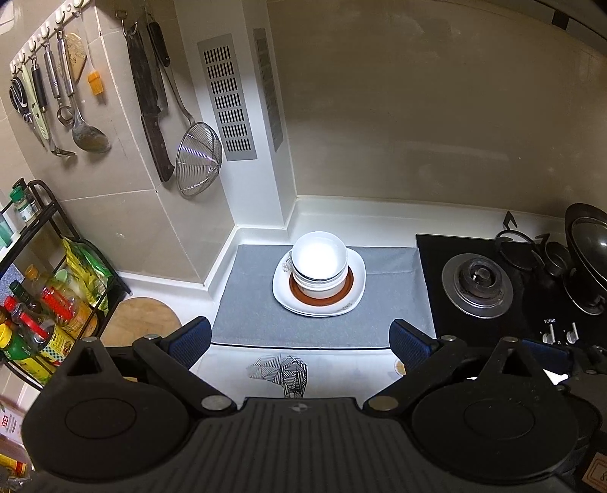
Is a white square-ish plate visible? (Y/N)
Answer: Y
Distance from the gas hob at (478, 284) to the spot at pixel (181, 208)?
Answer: 71.2 centimeters
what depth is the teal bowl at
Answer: I don't see a teal bowl.
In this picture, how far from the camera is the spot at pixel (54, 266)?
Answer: 63.8 centimeters
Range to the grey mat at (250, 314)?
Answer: 66.7 centimeters
